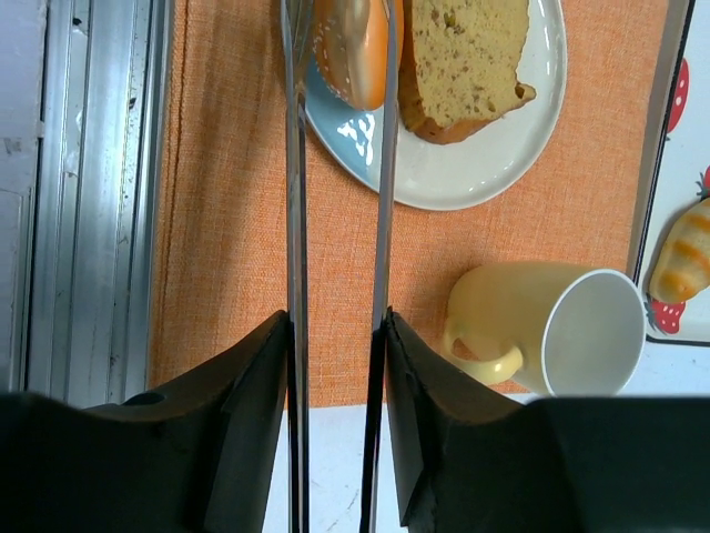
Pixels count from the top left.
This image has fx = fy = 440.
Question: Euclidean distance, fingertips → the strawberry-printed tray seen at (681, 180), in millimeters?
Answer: 414 millimeters.

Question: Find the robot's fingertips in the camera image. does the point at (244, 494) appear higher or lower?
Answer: Lower.

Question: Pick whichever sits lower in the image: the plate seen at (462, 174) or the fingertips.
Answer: The fingertips.

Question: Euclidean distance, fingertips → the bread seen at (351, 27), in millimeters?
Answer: 151 millimeters.

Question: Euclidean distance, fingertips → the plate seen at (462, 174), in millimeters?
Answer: 189 millimeters.

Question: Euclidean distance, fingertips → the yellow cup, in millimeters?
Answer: 195 millimeters.

